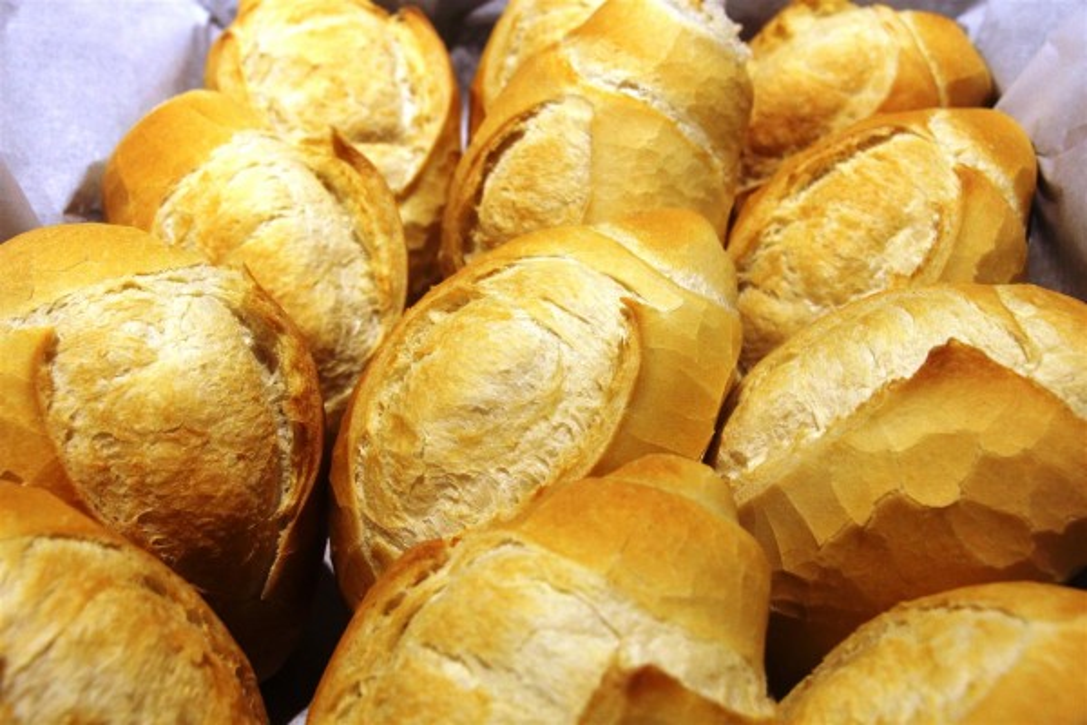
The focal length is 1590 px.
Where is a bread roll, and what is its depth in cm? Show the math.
Location: (533, 381)
Edge pixels: (334, 508), (725, 258)
Apparent size = √((725 - 334)² + (508 - 258)²) = 464 px
Actual size ≈ 11.0 cm
Distance from the camera = focal length × actual size / apparent size = 1590 × 11.0 / 464 = 37.7 cm
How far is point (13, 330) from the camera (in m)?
0.366
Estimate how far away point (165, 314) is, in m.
0.376
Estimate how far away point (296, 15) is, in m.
0.490
